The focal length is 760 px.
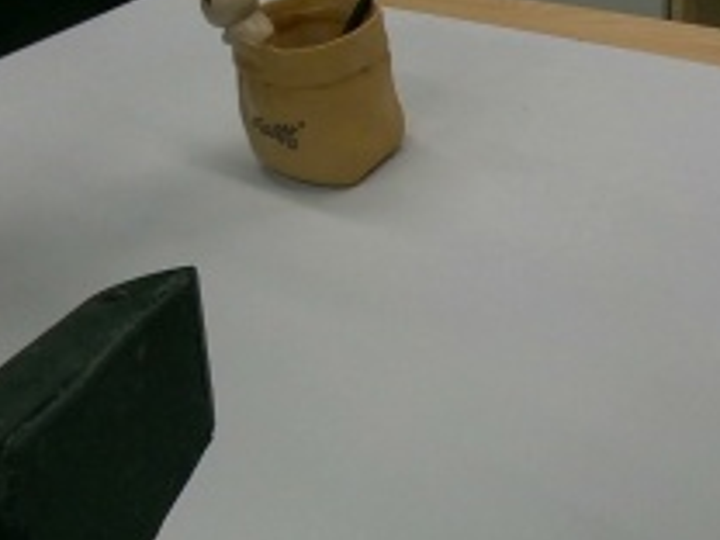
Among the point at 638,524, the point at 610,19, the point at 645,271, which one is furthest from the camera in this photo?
the point at 610,19

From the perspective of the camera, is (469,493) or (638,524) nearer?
(638,524)

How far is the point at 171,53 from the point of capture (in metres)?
0.578

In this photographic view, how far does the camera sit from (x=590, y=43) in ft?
1.535

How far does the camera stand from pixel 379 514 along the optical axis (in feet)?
0.788

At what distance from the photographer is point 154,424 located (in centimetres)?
8.2

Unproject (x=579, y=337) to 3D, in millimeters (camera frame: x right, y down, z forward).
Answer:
(84, 26, 278)

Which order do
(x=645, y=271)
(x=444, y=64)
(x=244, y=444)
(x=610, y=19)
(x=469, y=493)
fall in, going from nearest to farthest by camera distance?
(x=469, y=493)
(x=244, y=444)
(x=645, y=271)
(x=444, y=64)
(x=610, y=19)

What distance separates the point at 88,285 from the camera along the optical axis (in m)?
0.368

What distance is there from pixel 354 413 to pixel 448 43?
314 millimetres

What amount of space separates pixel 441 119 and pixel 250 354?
0.189m

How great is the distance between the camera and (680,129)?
0.371 meters

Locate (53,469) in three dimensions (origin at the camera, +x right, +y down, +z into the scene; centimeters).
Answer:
(-2.5, 1.7, 6.8)

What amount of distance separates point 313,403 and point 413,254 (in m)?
0.088

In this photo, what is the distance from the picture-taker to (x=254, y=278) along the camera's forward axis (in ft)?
1.138

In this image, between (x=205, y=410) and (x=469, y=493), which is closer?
(x=205, y=410)

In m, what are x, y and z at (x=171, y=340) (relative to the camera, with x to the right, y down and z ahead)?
(-0.020, 0.008, 0.086)

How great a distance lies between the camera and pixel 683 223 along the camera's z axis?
1.033 feet

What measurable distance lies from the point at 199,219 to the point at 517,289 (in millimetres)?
171

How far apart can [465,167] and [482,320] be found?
114 mm

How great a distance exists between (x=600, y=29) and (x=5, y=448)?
538 mm

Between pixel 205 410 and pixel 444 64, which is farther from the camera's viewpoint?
pixel 444 64

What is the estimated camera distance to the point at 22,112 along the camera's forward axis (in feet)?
1.762
